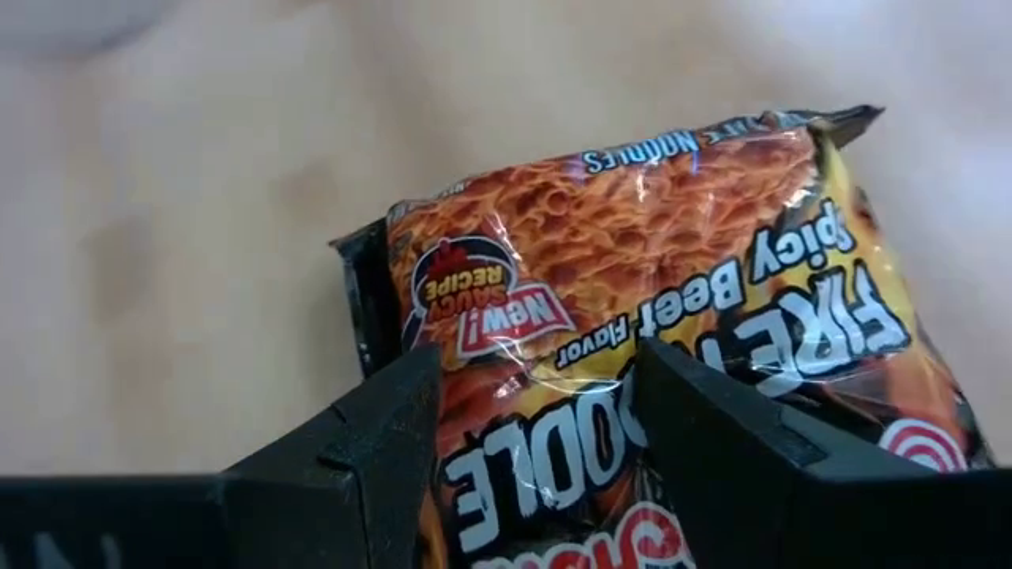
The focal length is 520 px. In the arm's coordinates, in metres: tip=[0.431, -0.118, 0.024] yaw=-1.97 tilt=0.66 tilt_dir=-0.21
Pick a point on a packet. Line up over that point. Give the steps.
Packet: pixel (664, 301)
Where the gripper would land: (550, 372)
Error right in the image ~ 0.024 m
Error up in the image ~ 0.012 m
Image right, in the arm's axes = (cos(yaw), sin(yaw)) = (cos(-1.97), sin(-1.97)) = (-0.389, -0.921)
Image up, in the arm's axes = (-sin(yaw), cos(yaw)) = (0.921, -0.389)
Move = error right * image right + error up * image up = 0.024 * (-0.389, -0.921) + 0.012 * (0.921, -0.389) = (0.002, -0.027) m
Target = tip + move = (0.431, -0.118) + (0.002, -0.027) = (0.433, -0.145) m
Length of the move = sqrt(0.002**2 + (-0.027)**2) = 0.027 m
Lined up already (within 0.02 m)? 0.027 >= 0.02, so no
